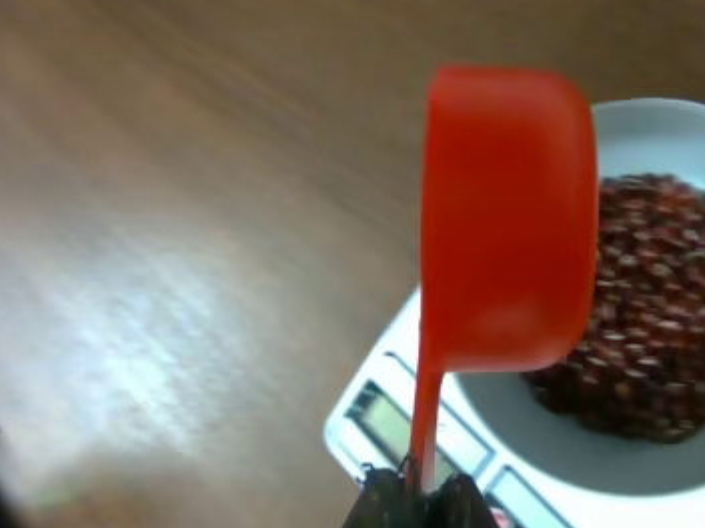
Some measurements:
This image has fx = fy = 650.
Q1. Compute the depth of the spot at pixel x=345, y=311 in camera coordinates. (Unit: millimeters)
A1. 341 millimeters

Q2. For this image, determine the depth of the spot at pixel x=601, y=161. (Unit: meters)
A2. 0.221 meters

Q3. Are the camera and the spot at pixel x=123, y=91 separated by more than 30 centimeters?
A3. yes

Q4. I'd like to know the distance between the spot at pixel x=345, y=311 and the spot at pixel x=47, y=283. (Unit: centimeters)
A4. 24.8 centimeters

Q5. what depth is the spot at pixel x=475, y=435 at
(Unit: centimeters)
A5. 27.1 centimeters

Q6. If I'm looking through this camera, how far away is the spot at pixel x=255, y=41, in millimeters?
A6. 400 millimeters

